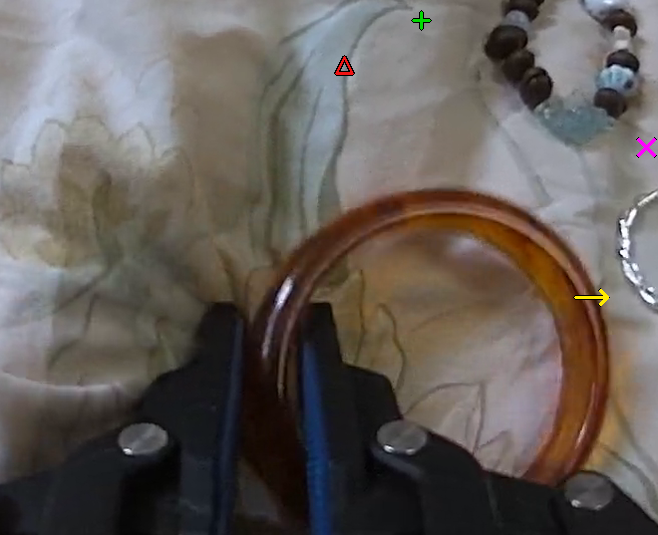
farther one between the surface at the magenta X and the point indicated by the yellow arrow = surface at the magenta X
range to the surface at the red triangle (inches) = 5
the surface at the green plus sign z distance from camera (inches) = 6
